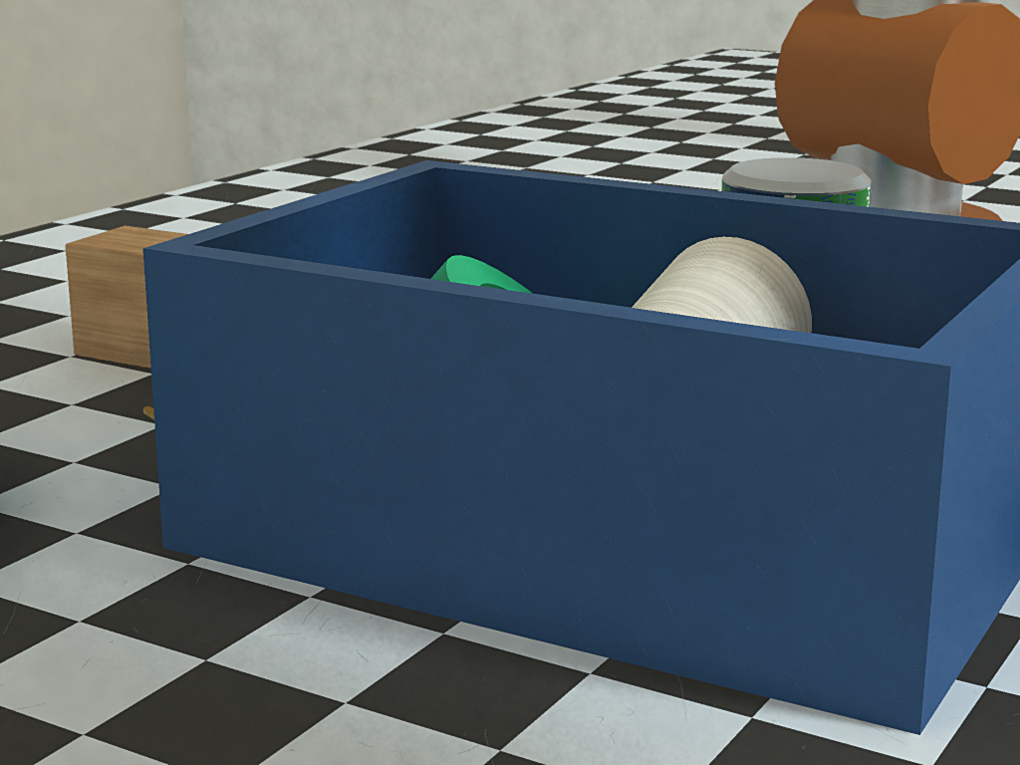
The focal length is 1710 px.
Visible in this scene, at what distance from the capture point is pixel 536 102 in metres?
1.750

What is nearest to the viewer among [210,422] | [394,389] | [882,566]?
[882,566]

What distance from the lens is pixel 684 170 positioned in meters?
1.402

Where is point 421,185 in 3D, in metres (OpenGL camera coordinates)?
(-0.040, 0.089, -0.774)

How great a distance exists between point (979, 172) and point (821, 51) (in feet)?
0.394

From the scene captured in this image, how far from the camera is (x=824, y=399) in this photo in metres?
0.517

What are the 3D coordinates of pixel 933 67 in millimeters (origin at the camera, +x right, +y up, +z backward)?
(242, 180, -979)

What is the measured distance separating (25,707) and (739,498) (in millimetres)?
237

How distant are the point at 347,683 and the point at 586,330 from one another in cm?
14.0

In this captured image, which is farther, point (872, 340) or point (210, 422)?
point (872, 340)

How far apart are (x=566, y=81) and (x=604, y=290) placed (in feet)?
9.773

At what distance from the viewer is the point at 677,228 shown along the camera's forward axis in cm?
73.2

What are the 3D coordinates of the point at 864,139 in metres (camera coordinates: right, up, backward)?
(0.213, 0.146, -1.033)

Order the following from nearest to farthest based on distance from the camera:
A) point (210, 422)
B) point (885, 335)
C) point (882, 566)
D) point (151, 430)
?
point (882, 566), point (210, 422), point (885, 335), point (151, 430)

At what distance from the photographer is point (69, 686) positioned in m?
0.562

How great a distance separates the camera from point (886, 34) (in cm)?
101.1

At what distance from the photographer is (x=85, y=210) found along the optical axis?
3.983 m

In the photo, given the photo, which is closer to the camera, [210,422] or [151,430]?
[210,422]

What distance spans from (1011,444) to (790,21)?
9.553 ft

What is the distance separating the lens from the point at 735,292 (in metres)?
0.654

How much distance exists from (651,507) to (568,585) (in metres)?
0.046

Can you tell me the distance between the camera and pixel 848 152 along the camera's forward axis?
105.0 cm
